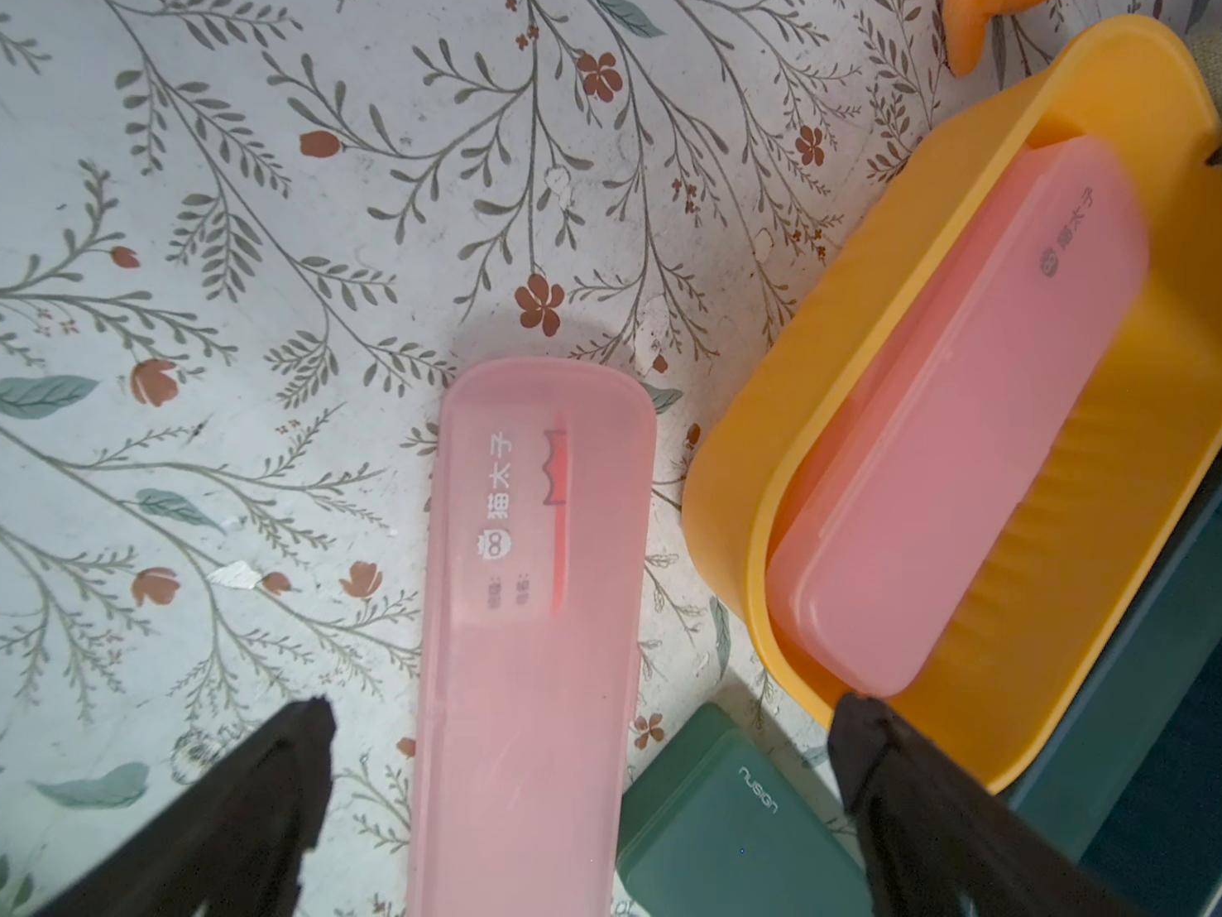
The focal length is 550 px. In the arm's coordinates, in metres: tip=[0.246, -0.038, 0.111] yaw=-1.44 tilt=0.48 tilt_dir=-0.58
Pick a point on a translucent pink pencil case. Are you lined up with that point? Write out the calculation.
Translucent pink pencil case: at (529, 612)
Spot straight below the gripper: (509, 554)
Gap right in the image ≈ 0.007 m
Gap up in the image ≈ -0.019 m
Image right, in the arm's axes = (cos(yaw), sin(yaw)) = (cos(-1.44), sin(-1.44)) = (0.130, -0.991)
Image up, in the arm's axes = (-sin(yaw), cos(yaw)) = (0.991, 0.130)
Move = gap right · image right + gap up · image up = 0.007 · (0.130, -0.991) + (-0.019) · (0.991, 0.130) = (-0.018, -0.009) m
Goal = tip + move = (0.246, -0.038) + (-0.018, -0.009) = (0.228, -0.047) m
Length of the move = √((-0.018)² + (-0.009)²) = 0.02012 m
Lined up (within 0.02 m)? 0.02012 ≥ 0.02, so no
